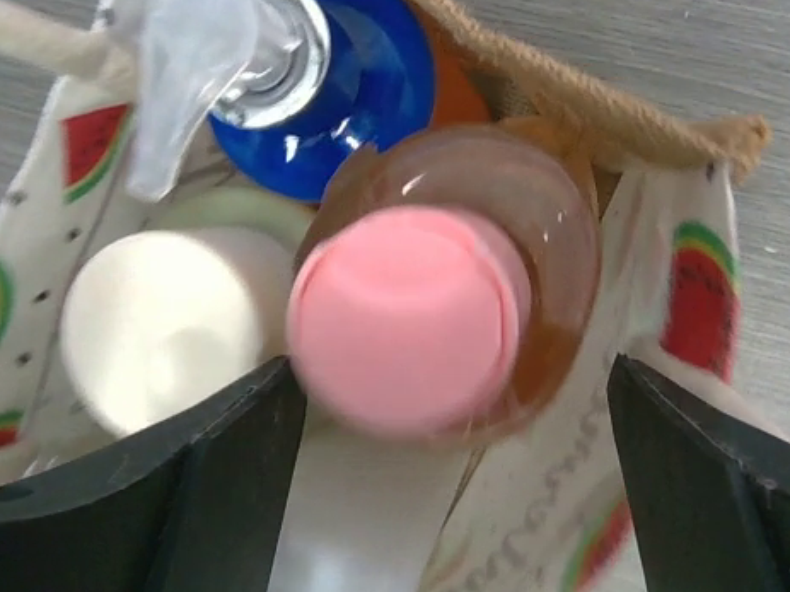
(1) Robot, how far forward along the gripper's axis is the blue-capped bottle near column 309, row 63 from your fingertips?
Solution: roughly 3.1 centimetres
(2) quick check: the blue-capped bottle near column 309, row 63 left or right of the tool tip
Solution: left
(3) does the pink-capped orange bottle near column 446, row 284 fall within 10 centimetres of gripper tips
Solution: yes
